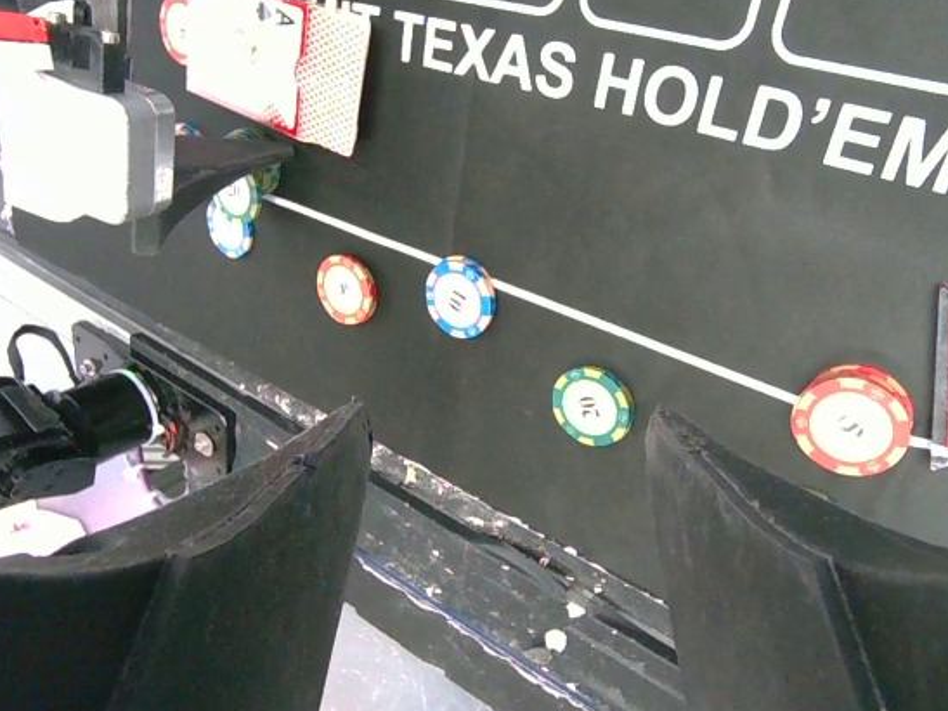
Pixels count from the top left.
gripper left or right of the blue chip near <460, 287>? Right.
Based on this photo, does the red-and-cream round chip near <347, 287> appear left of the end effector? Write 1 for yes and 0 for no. 1
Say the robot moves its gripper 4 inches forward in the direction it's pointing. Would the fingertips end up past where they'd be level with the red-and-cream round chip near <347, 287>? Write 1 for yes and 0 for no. 0
